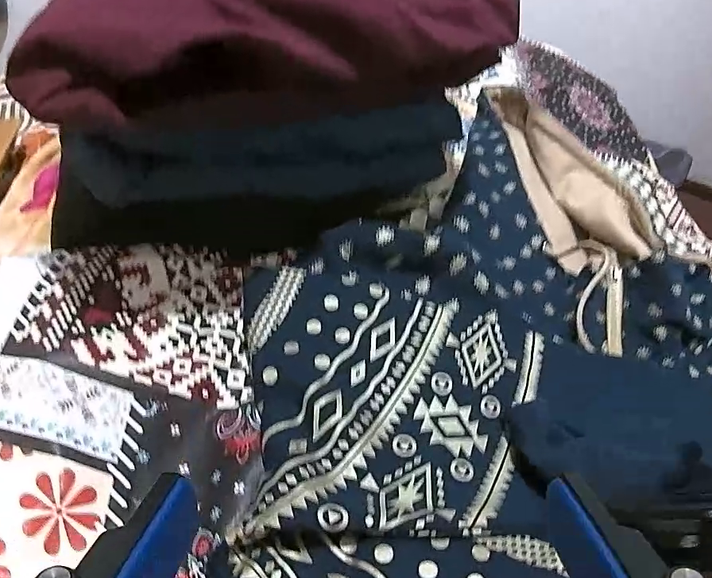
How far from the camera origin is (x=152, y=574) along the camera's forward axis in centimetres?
7.8

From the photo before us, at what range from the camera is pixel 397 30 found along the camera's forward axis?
0.22 meters

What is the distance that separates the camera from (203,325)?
279 millimetres

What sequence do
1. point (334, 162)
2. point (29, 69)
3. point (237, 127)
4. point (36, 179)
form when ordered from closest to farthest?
1. point (29, 69)
2. point (237, 127)
3. point (334, 162)
4. point (36, 179)

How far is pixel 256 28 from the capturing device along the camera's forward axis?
0.19 m

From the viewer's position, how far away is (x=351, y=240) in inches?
11.85

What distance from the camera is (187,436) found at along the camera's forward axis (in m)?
0.23

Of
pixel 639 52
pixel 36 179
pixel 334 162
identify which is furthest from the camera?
pixel 639 52

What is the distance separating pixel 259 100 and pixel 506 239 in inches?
8.63

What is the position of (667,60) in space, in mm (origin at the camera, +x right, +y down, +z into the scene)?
(1120, -885, 1391)

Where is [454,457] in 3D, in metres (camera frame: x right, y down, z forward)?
(0.047, 0.080, 0.219)

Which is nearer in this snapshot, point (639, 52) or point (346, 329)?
point (346, 329)

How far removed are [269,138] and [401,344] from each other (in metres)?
0.13

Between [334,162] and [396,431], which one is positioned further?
[334,162]

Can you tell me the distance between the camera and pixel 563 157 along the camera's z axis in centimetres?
42.3

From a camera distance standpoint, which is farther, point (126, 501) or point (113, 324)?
point (113, 324)

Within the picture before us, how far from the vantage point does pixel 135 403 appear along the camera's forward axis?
23.1 cm

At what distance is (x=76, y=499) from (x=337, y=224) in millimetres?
228

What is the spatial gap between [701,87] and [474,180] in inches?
71.50

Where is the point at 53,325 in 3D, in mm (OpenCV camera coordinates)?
(-166, 15, 232)

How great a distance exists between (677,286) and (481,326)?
162mm

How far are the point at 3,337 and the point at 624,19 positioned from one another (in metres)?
1.79

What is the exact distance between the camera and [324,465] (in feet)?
0.67
